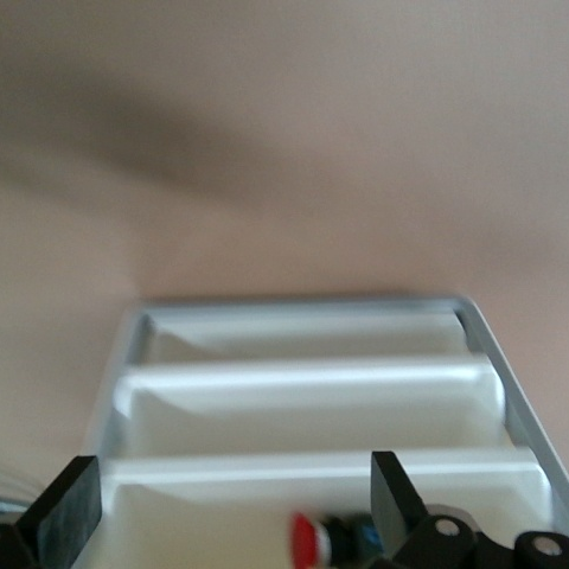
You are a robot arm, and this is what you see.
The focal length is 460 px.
After a 6.5 cm push forward along its pointing axis, is the end effector still shy of the drawer fronts near column 311, row 384?
A. Yes B. No
Answer:
A.
Is the red button near column 309, row 541 on the gripper's line, within 5.1 cm?
A. Yes B. No
Answer:
B.
Where does the drawer fronts near column 311, row 384 sit, left or right, with respect to the gripper?
A. left B. right
Answer:
B.
